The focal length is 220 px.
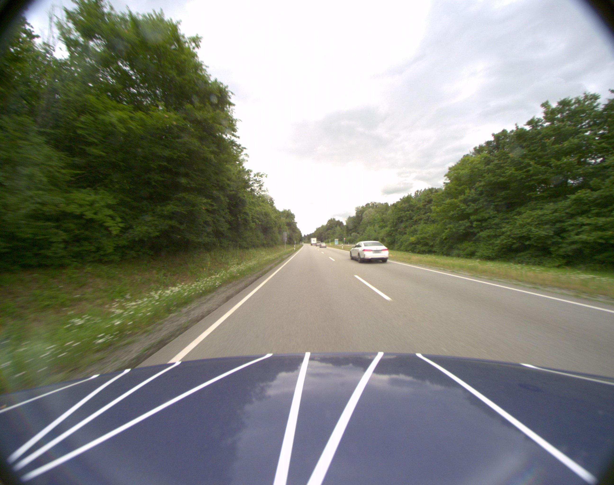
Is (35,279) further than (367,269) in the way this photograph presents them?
No

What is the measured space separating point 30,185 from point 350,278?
1015 cm

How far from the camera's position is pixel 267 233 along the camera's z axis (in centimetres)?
3627

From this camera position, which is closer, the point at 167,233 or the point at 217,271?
the point at 167,233

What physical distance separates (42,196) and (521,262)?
25.2 metres

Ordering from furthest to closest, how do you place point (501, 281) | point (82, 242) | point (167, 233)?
point (167, 233) → point (501, 281) → point (82, 242)

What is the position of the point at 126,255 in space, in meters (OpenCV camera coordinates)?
(-6.88, 0.41, 8.15)

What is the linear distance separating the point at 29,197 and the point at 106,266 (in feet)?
10.7

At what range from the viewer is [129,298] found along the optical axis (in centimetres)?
693

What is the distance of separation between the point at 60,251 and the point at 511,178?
1045 inches

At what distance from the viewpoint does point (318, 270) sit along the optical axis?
1271 centimetres

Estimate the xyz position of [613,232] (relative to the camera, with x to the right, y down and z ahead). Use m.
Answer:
(15.14, -0.60, 10.70)

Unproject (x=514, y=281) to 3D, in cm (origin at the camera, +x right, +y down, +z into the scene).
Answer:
(753, 134, 787)

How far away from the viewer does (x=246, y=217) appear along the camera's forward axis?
61.4 ft

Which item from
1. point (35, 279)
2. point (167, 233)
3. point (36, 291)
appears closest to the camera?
point (36, 291)

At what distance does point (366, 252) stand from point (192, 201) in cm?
959

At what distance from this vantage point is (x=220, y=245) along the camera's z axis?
60.0 ft

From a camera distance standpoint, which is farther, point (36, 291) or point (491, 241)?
point (491, 241)

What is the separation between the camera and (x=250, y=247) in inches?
989

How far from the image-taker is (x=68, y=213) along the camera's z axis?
6067mm

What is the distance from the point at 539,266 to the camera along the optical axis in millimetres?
14997

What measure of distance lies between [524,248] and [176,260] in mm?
24794

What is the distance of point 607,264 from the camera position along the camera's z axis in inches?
468
